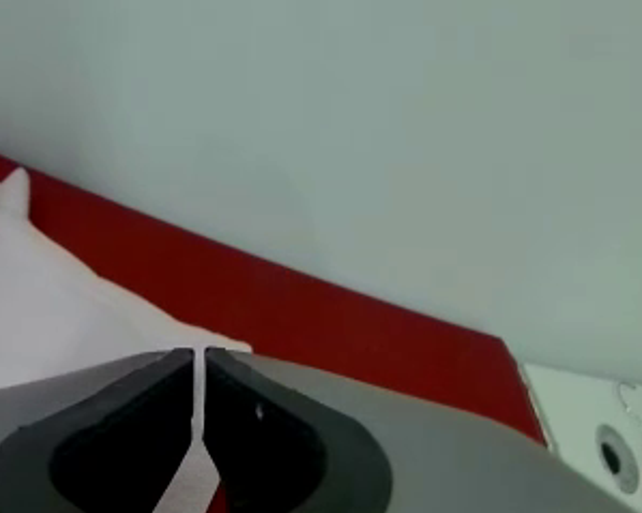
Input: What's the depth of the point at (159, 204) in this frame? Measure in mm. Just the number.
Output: 221
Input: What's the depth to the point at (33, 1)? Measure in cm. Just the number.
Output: 12.1
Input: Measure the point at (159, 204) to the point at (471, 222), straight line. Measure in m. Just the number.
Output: 0.229
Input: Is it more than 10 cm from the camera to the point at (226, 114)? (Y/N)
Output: Y
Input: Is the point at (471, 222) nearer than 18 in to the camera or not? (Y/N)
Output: Y
